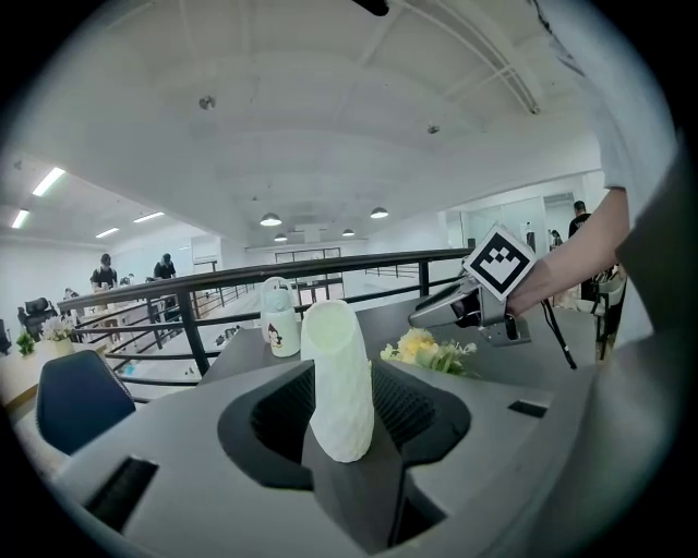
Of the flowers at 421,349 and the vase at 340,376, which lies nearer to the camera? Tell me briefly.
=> It's the vase.
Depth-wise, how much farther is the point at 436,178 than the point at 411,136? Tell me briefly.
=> Approximately 1.03 m.
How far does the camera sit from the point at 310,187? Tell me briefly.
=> Roughly 4.49 m.
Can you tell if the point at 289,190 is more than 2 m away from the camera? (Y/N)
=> Y
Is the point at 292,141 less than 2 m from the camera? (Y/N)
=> N
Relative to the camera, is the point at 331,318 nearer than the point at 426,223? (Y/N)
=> Y
